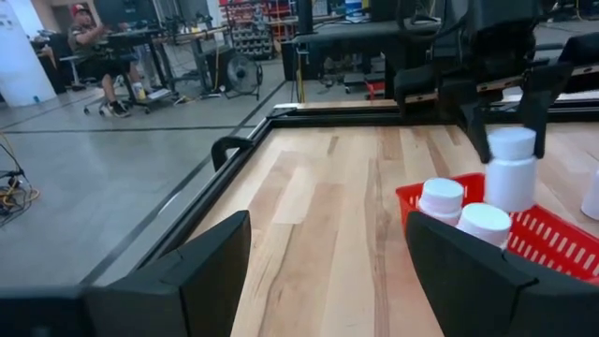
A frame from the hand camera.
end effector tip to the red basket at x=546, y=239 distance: 26.9cm
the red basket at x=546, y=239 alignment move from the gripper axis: 21.0cm right; 9.5cm down
